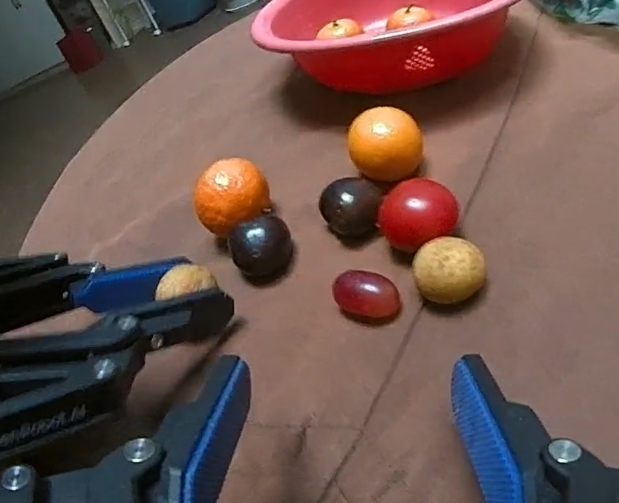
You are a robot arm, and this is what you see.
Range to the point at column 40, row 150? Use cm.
201 centimeters
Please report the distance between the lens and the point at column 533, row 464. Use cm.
7 centimeters
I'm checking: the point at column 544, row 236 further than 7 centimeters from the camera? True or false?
true
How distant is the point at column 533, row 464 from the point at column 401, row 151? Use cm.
15 centimeters
